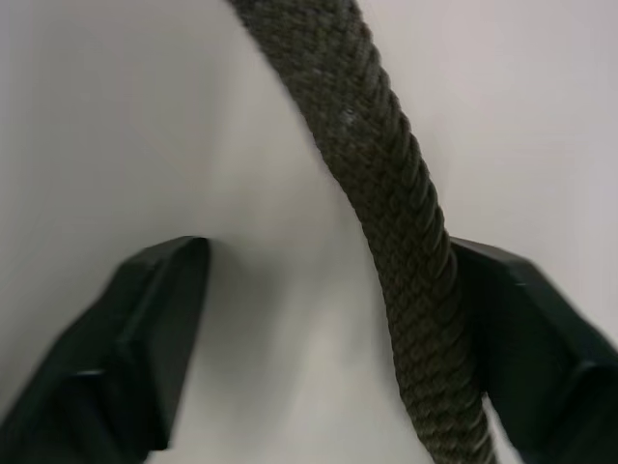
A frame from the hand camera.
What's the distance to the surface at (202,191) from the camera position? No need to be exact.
10 cm
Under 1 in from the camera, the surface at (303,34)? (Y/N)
N
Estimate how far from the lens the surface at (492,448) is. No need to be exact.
9 cm
